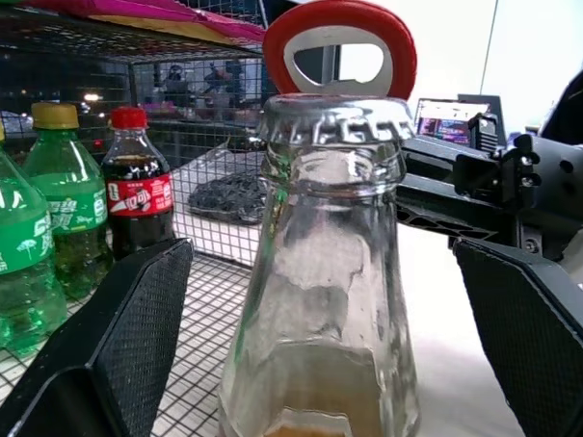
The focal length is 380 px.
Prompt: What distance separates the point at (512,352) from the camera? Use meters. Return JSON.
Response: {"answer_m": 0.075}

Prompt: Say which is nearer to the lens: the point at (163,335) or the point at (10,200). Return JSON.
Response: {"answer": "point at (163,335)"}

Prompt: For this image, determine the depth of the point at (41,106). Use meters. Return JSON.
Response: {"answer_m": 0.282}

